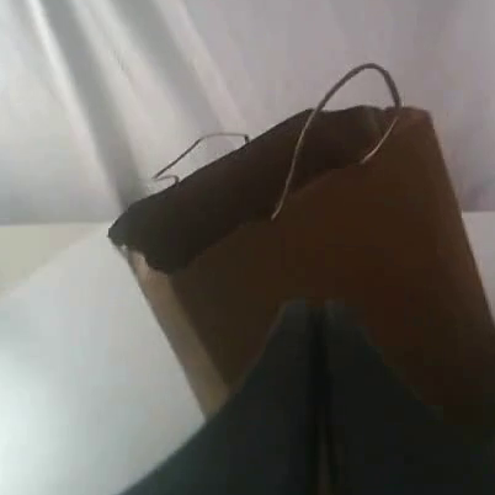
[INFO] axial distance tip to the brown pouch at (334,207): 239 millimeters.
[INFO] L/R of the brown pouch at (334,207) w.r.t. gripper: Right.
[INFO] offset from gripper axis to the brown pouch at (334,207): 20 millimeters to the right, 70 millimeters down.
